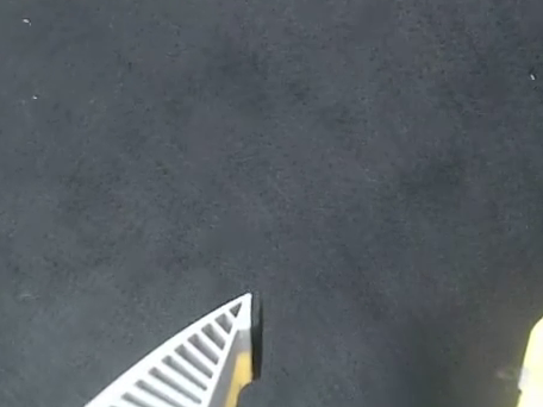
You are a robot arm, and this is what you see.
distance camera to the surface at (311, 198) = 18.8 centimeters
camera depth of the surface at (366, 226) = 18.3 centimeters
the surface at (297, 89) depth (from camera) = 19.6 centimeters
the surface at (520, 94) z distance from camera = 18.1 centimeters
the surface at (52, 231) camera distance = 20.4 centimeters
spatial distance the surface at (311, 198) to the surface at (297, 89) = 4.0 centimeters
